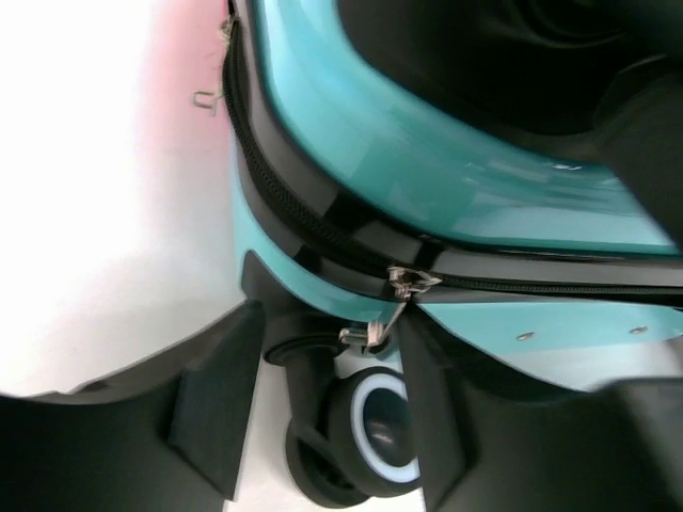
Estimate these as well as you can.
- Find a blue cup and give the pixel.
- Blue cup not found
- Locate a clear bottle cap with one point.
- Clear bottle cap not found
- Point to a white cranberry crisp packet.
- Not in frame
- Please tell me the depth of the surface at 434,214 as seen from the camera. Say it as you would aloud.
- Eleven centimetres
- Using depth, how far is the black zipper seen at 310,229 from the surface at 264,422? Say it as you would aloud.
- Thirteen centimetres
